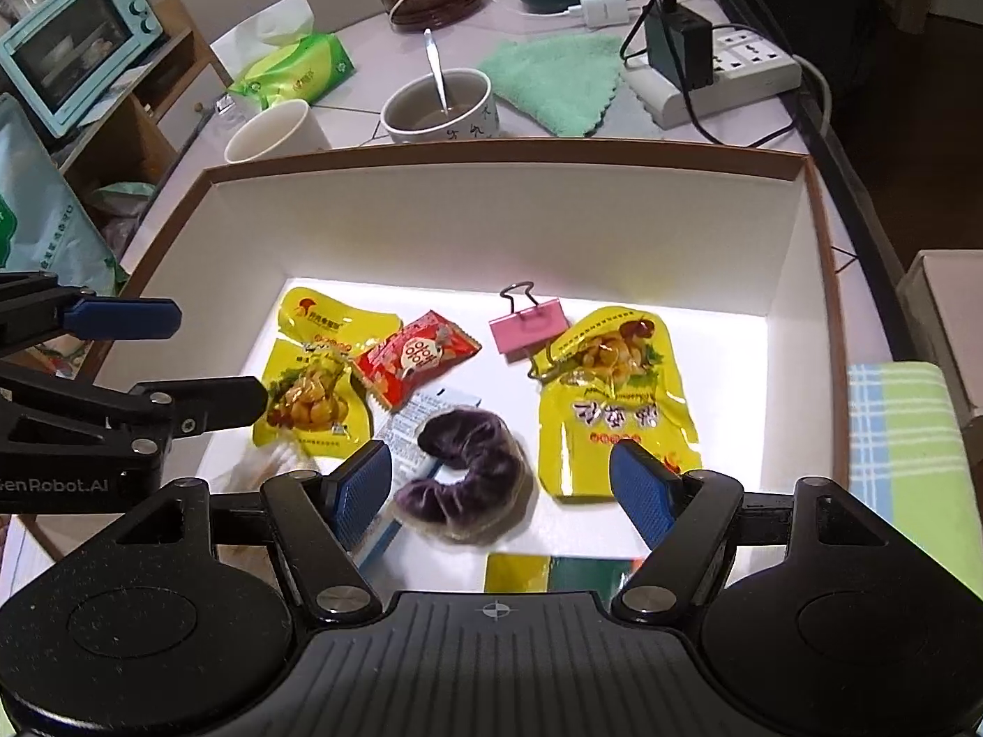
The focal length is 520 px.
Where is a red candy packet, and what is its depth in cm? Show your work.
Pixel: (428, 343)
Endpoints: (368, 388), (458, 326)
Apparent span = √((458 - 368)² + (388 - 326)²) = 109 px
True span ≈ 6.3 cm
Depth = focal length × true span / apparent span = 520 × 6.3 / 109 = 30.1 cm
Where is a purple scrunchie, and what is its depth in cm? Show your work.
Pixel: (467, 437)
Endpoints: (442, 526), (487, 412)
Apparent span = √((487 - 442)² + (526 - 412)²) = 123 px
True span ≈ 5.7 cm
Depth = focal length × true span / apparent span = 520 × 5.7 / 123 = 24.1 cm
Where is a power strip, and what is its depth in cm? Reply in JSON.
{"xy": [750, 69], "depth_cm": 35.3}
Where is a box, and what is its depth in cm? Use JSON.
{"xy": [715, 239], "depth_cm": 22.8}
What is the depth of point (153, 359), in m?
0.265
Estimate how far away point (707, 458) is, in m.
0.234
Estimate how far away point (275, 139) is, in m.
0.402
